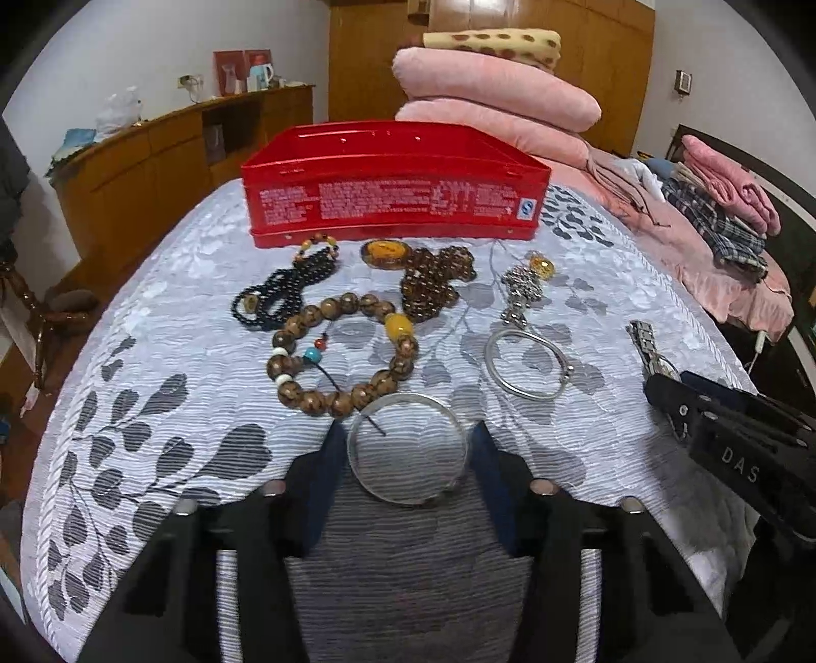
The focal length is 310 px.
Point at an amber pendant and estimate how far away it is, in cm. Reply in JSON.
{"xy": [385, 252], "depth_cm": 20.9}
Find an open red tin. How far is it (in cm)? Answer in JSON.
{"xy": [393, 204], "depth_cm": 21.3}
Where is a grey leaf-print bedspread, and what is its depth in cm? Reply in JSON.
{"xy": [204, 358], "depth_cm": 14.4}
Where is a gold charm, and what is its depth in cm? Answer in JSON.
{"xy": [542, 265], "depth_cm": 21.8}
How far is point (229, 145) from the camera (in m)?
1.529
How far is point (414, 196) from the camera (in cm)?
21.0
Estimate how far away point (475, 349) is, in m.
0.162
